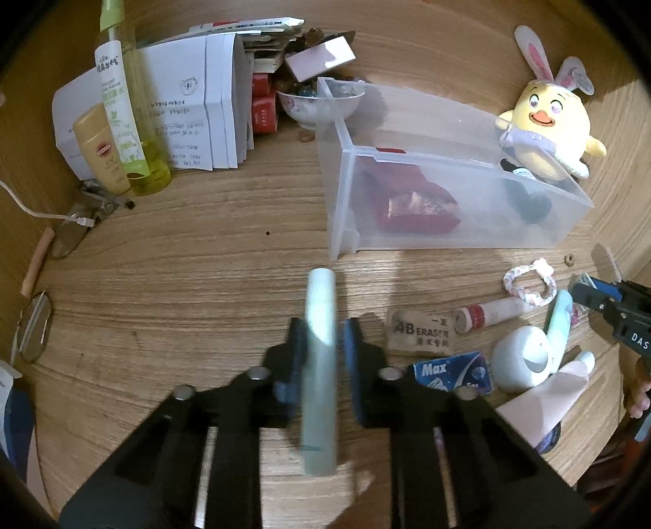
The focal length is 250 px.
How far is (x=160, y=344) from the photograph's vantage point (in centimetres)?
11.7

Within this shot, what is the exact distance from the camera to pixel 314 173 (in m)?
0.220

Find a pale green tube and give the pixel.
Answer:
(320, 366)

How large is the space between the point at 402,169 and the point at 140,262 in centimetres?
18.4

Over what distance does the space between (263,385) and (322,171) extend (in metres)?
0.183

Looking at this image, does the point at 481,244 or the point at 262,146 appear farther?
the point at 262,146

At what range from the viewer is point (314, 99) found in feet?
0.723

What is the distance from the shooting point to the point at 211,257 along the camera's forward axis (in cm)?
15.7

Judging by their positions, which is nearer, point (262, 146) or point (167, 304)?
point (167, 304)

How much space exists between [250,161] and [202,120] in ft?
0.226

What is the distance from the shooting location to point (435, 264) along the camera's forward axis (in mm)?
165

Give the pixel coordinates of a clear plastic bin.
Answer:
(448, 195)

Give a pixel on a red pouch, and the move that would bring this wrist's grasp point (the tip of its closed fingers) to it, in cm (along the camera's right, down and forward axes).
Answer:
(415,204), offset (5.1, -6.7, 0.0)

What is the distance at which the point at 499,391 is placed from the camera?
109 millimetres

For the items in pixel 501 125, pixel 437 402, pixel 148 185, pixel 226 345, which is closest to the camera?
pixel 437 402

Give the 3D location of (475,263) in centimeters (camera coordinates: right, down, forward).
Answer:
(11.7, 0.0, 16.8)

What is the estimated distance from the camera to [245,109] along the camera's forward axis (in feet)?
0.652

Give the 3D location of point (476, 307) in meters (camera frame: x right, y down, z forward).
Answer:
(0.091, 0.026, 0.129)

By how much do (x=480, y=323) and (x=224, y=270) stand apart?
0.531ft

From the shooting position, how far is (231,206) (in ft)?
0.616
